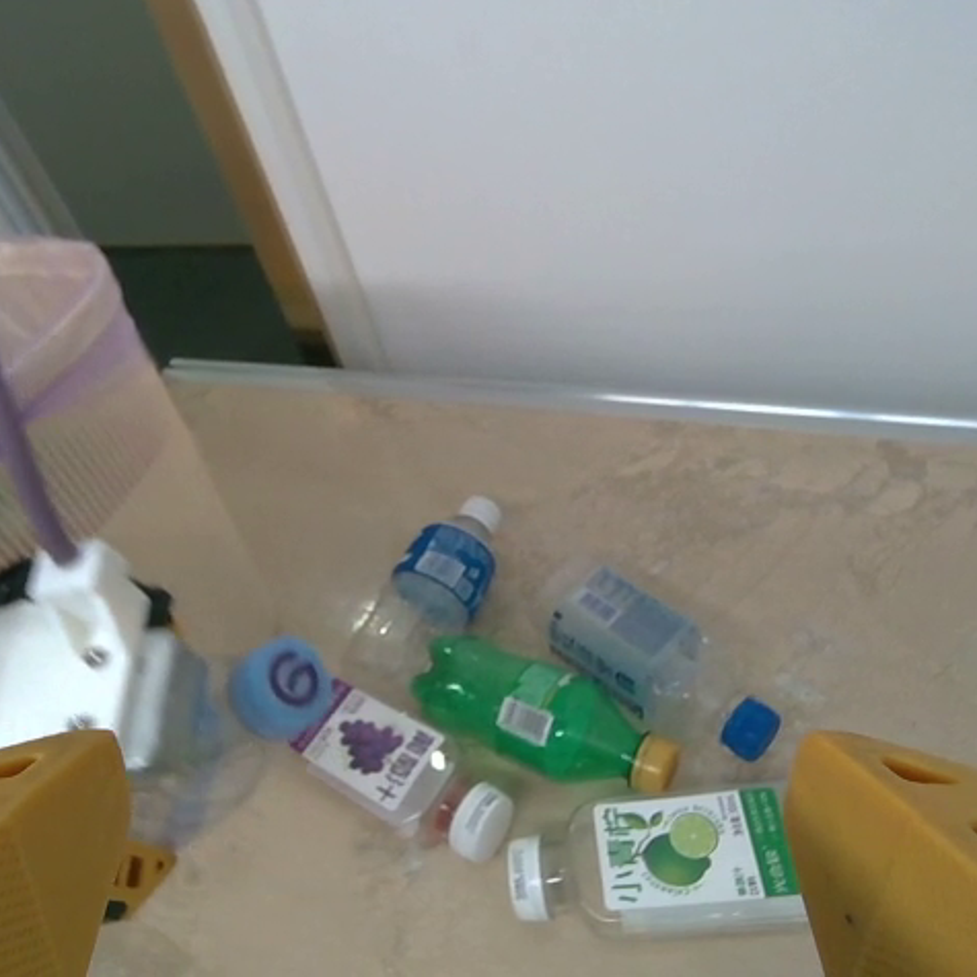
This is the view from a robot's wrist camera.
1. Does the TCP fall short of the green bottle after 0.1 m along its heading?
(1) No
(2) Yes
(2) Yes
2. How far am I from the blue cap at (278,688), measured at the fingertips?
(1) 0.84 m
(2) 0.08 m
(3) 0.18 m
(4) 0.39 m
(3) 0.18 m
3. hmm, the green bottle... left of my hand or right?
(1) left
(2) right
(2) right
